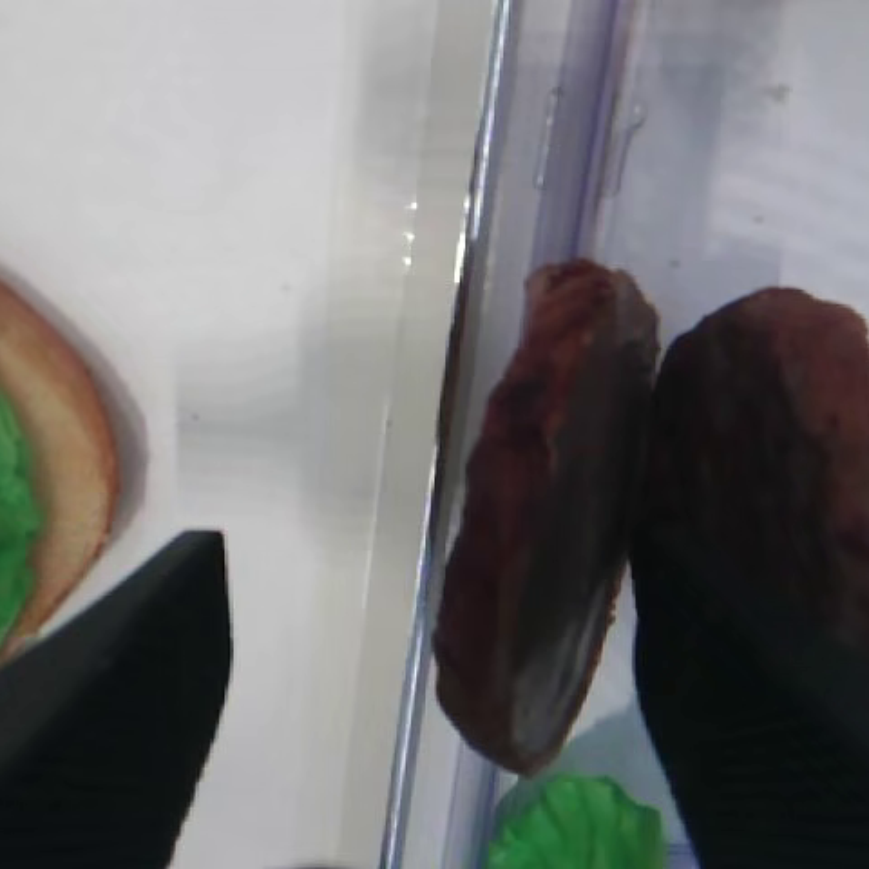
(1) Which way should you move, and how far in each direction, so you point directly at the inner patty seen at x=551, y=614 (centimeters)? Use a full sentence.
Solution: To aim the arm at the inner patty, jog it 1.7 centimeters to the right and 0.7 centimeters down.
